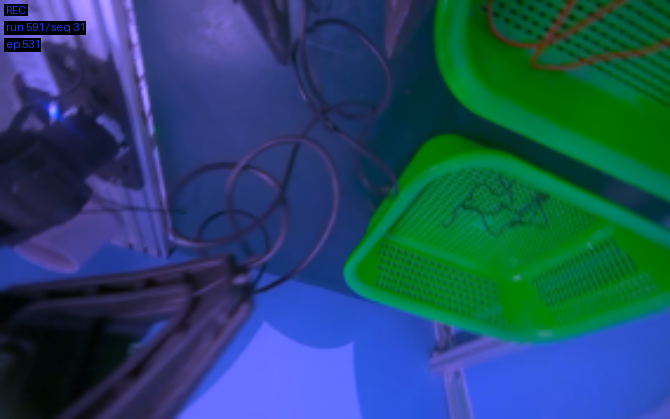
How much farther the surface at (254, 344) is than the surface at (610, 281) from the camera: 0.176 m.
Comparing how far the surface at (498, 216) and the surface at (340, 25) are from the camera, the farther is the surface at (498, 216).
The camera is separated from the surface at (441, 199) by 0.331 m.
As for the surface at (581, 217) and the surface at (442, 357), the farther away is the surface at (442, 357).
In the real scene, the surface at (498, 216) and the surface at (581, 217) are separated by 0.105 m, point to point.
